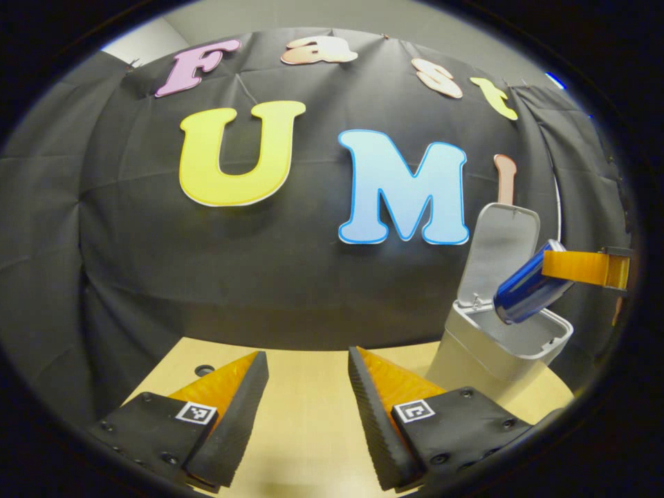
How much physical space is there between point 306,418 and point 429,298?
1.550 feet

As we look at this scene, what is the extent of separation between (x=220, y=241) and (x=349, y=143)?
16.21 inches

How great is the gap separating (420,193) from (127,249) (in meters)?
0.83

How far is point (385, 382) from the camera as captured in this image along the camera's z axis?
9.9cm

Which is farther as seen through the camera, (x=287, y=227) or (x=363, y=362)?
(x=287, y=227)

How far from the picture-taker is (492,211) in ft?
0.95

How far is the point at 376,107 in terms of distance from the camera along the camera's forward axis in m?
0.46

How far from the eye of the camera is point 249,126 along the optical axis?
1.455ft

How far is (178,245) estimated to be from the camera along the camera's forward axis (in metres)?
0.47

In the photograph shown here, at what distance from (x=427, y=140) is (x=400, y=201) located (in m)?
0.21

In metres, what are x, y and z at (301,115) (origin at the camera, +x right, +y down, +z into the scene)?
(-0.062, -0.378, 0.453)

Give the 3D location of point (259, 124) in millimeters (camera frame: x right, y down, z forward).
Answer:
(-167, -354, 446)

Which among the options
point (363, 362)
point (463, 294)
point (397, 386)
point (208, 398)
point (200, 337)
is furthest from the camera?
point (200, 337)

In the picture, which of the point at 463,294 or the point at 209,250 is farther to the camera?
the point at 209,250

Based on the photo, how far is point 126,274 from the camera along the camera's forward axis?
458mm

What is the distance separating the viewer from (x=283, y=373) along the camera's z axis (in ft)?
1.60

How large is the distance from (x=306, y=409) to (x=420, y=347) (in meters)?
0.41

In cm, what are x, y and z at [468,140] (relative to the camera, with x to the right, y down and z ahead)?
(39.2, -34.0, 46.0)

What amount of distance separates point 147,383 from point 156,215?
1.719 feet

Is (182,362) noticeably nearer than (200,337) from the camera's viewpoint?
Yes

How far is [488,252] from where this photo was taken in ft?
1.04

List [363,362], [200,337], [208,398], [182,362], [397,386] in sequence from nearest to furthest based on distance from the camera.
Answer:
[208,398] < [397,386] < [363,362] < [182,362] < [200,337]

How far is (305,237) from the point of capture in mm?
514
